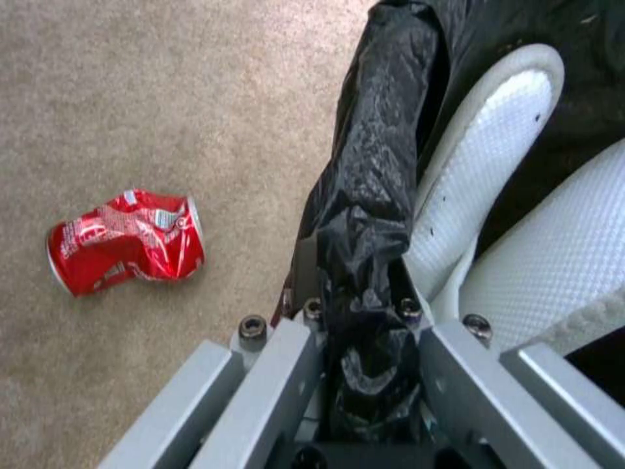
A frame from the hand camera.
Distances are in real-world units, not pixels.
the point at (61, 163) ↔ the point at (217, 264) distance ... 19.3 centimeters
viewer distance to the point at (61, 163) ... 35.2 centimeters
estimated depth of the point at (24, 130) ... 35.5 centimeters
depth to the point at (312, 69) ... 45.6 centimeters
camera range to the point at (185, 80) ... 41.4 centimeters
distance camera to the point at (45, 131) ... 35.9 centimeters
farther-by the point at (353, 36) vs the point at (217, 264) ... 13.8 centimeters
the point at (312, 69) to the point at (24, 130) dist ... 35.1 centimeters
